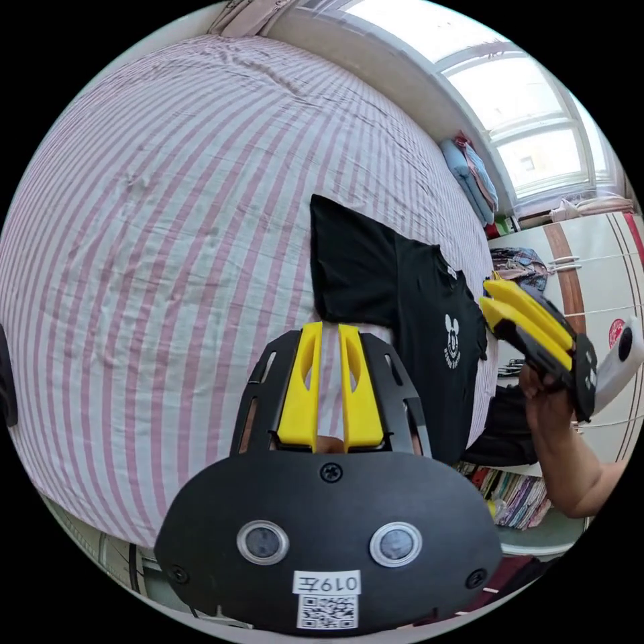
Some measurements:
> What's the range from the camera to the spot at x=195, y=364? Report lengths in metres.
Approx. 0.162m
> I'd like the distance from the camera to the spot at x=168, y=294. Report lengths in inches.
Approx. 5.9in
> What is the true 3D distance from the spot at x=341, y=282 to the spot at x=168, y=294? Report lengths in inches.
Approx. 8.5in
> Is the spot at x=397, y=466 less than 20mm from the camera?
No
